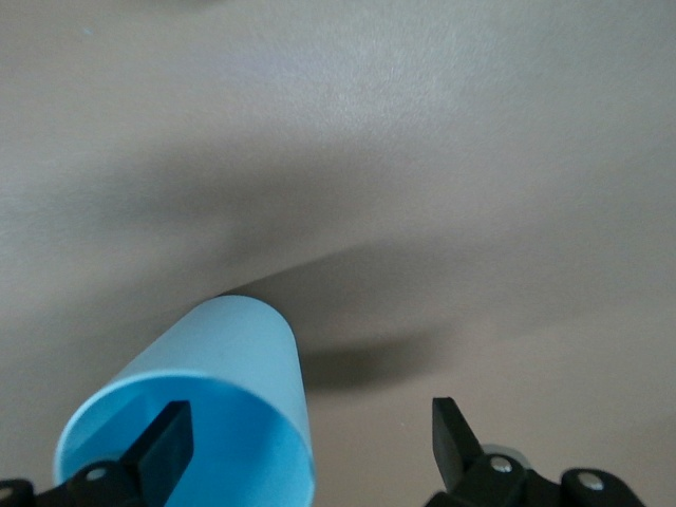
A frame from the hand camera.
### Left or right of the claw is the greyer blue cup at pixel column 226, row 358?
Left.

